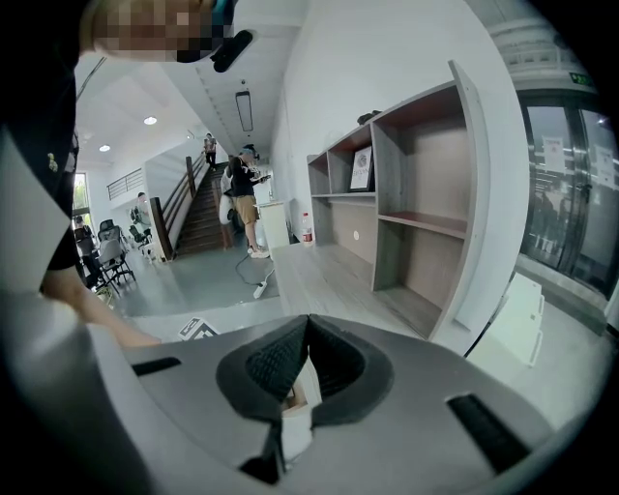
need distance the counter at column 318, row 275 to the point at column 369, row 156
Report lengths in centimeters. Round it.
Around 54 centimeters
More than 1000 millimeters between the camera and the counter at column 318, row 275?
No
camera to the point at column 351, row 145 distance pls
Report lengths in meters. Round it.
Around 0.51 meters
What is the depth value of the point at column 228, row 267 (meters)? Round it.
Around 1.79 meters
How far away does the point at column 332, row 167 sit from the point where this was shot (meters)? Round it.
Around 0.61 meters
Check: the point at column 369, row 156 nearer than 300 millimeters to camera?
No
